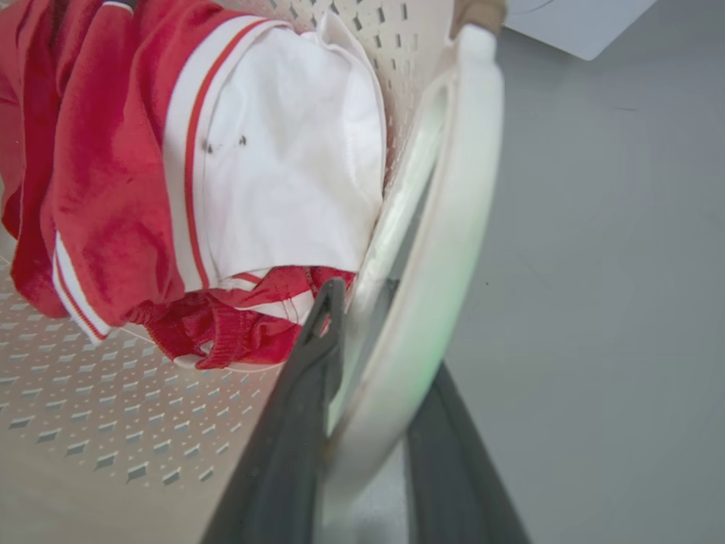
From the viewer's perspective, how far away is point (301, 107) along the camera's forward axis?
185mm

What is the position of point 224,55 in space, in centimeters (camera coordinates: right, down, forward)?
(-6.5, -10.2, 17.1)

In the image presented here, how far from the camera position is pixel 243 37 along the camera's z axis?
17.3 cm

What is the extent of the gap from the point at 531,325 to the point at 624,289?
9.3 centimetres

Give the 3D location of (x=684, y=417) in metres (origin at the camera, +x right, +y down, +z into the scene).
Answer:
(0.296, 0.134, 0.338)

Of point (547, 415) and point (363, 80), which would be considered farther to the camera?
point (547, 415)

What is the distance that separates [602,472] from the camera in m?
0.337

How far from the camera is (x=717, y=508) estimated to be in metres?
0.332

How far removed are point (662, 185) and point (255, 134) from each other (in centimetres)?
37.5

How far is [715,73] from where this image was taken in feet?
1.137

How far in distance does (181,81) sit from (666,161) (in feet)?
1.352

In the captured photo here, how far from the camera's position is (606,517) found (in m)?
0.334

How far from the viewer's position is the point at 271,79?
0.180m

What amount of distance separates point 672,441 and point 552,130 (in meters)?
0.310

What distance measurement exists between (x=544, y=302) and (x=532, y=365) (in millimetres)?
60

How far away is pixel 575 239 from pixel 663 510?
0.262 m

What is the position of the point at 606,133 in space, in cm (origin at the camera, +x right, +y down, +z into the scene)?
(23.2, -13.2, 35.1)

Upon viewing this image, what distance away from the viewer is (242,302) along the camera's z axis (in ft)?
0.669

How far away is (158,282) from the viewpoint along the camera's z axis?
0.175 meters

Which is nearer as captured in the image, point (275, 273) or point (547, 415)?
point (275, 273)
